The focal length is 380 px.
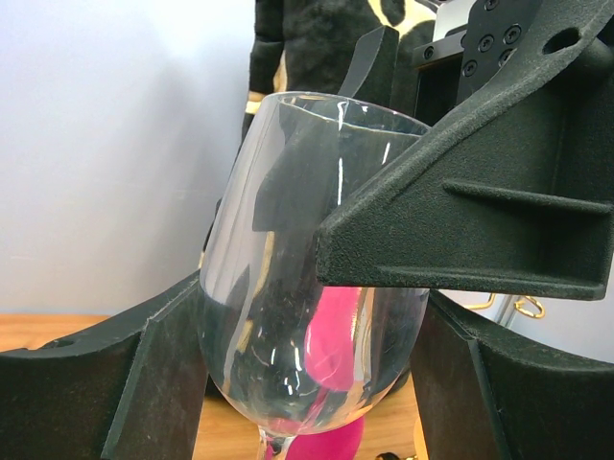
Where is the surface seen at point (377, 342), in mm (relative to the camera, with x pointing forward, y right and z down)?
(95, 16, 28)

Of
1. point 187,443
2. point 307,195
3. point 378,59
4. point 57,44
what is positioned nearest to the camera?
point 307,195

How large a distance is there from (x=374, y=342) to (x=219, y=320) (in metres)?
0.040

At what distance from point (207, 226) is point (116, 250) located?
0.150 meters

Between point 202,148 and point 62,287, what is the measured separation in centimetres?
32.0

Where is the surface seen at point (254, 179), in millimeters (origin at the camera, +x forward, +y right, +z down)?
(94, -15, -13)

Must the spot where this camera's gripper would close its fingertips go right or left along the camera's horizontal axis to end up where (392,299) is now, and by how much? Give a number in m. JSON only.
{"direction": "right", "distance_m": 0.021}

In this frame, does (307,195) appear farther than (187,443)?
No

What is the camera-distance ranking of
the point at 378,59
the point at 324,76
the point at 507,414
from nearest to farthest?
the point at 507,414, the point at 378,59, the point at 324,76

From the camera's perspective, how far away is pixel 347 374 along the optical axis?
0.092 m

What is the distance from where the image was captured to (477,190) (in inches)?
3.45

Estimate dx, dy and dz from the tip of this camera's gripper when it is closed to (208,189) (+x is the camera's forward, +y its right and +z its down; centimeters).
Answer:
(47.3, -17.3, -9.2)

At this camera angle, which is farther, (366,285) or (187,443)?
(187,443)

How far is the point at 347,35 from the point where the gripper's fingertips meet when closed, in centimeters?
34.0

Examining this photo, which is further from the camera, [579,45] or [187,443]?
[187,443]

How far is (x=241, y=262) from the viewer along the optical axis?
3.69 inches

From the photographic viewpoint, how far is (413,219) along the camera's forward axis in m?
0.080

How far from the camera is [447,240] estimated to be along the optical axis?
0.284ft

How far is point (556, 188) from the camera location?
10.7 centimetres

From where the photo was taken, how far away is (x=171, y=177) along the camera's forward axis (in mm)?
596

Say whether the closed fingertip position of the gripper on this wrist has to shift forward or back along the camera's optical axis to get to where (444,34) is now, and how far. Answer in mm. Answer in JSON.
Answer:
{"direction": "forward", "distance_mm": 30}

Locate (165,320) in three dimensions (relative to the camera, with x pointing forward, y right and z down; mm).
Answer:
(92, -36, 21)

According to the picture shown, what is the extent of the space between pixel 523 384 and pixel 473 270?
3.4 centimetres

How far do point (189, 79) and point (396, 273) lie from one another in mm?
568

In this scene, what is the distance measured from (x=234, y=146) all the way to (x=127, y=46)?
0.654ft

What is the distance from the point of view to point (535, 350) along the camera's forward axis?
0.248ft

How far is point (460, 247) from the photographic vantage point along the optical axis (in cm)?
8.9
